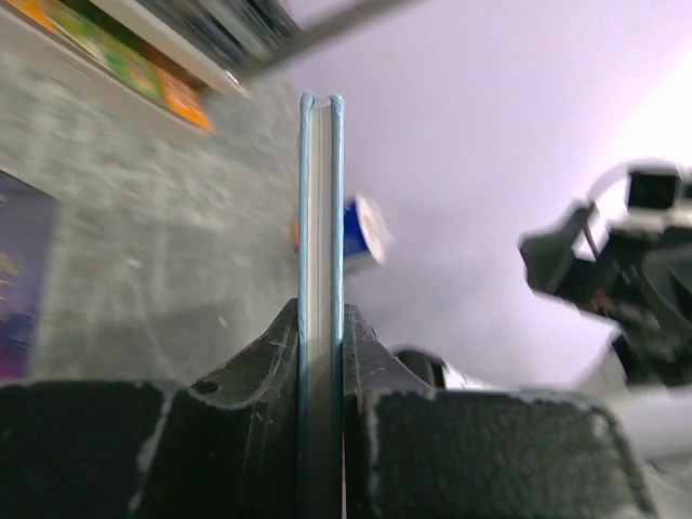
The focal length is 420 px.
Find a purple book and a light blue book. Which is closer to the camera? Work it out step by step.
Purple book: pixel (27, 210), depth ≈ 22.8 cm
Light blue book: pixel (320, 243), depth ≈ 11.2 cm
Compare the depths: 11.2 < 22.8
Closer to the camera: light blue book
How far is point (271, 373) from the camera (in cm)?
8.5
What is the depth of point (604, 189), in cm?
71.1
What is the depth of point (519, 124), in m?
0.746
